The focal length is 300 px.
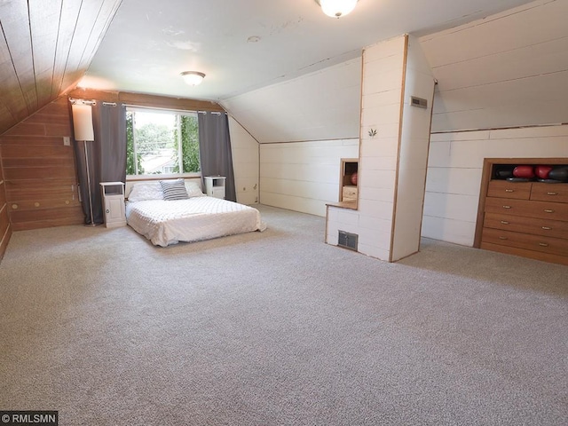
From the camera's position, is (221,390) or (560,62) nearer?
(221,390)

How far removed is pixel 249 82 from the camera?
4.73 m

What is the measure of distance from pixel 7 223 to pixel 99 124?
1.98 meters

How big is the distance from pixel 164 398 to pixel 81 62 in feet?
11.5

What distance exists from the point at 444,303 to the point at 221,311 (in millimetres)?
1781

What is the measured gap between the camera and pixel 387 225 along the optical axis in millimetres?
3305

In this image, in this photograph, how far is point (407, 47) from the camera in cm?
296

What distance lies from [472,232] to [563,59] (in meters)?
2.05

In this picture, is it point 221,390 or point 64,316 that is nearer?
point 221,390

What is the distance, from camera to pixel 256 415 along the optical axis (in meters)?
1.37

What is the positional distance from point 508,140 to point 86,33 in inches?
174

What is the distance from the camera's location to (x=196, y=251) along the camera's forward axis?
3.67 meters

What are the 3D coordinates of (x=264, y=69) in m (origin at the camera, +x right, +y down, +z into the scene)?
(-0.26, -1.94, 4.06)

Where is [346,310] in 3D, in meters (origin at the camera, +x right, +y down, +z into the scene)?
(0.48, 0.75, 2.31)

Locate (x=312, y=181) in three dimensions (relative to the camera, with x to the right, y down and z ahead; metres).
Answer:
(0.57, -0.62, 5.90)

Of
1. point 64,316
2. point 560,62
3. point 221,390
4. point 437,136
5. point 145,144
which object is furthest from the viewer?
point 145,144

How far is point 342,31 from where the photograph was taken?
2863 millimetres

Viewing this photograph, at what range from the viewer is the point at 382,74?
316 centimetres

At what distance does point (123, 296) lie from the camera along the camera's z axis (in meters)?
2.49

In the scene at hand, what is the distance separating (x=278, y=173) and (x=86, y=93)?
3748mm

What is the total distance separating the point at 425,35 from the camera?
2.98m

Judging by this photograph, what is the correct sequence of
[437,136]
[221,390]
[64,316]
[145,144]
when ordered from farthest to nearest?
[145,144] → [437,136] → [64,316] → [221,390]
